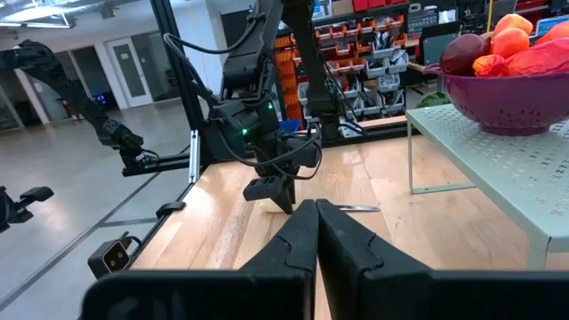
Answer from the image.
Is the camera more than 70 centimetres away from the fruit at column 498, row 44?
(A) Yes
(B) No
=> B
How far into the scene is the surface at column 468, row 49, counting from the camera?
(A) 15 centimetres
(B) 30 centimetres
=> B
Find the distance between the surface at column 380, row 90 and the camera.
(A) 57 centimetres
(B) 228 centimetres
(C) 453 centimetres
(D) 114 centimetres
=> B
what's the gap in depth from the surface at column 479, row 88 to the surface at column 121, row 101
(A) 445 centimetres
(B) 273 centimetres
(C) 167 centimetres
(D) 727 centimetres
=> A
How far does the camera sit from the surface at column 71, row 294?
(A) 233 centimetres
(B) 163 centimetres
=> B
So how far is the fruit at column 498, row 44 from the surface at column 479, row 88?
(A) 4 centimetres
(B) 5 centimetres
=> B
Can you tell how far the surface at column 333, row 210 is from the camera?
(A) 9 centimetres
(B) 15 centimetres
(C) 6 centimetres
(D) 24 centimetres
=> A
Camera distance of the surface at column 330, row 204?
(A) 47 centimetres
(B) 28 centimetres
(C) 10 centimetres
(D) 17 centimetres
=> C
